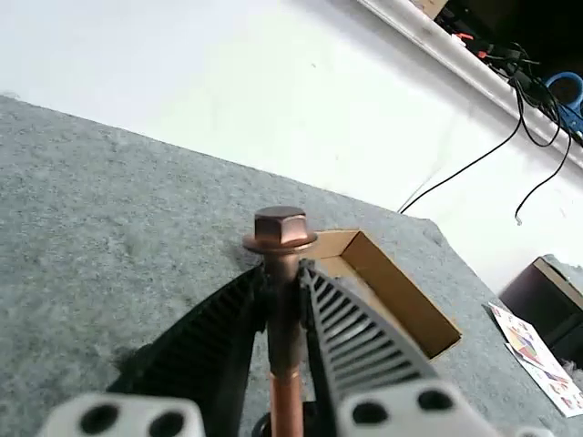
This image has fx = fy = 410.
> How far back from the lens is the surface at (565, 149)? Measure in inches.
39.2 in
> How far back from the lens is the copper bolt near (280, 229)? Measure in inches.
4.1 in
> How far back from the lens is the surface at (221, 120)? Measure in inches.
19.4 in
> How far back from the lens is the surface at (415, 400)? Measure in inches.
2.8 in
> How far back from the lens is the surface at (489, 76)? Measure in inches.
28.3 in
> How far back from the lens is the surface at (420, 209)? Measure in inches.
34.3 in
